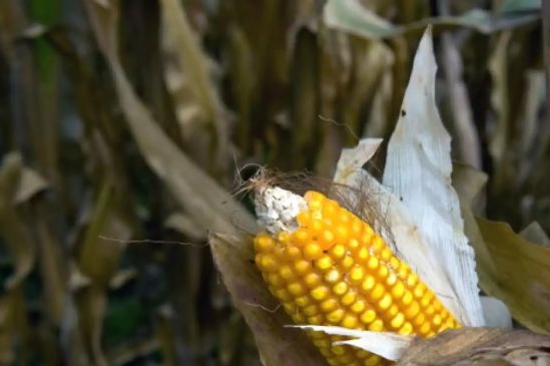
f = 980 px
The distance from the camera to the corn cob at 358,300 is 353 mm.
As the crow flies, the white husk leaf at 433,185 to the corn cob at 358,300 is 71 mm.
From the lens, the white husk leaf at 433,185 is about 400 mm away.
